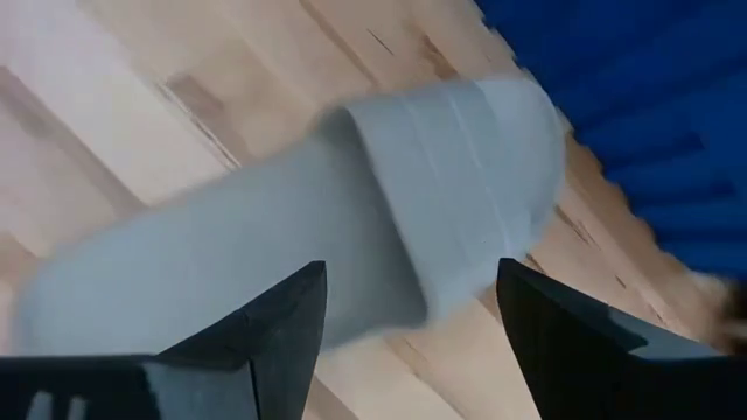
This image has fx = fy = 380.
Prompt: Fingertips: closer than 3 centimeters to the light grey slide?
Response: Nope

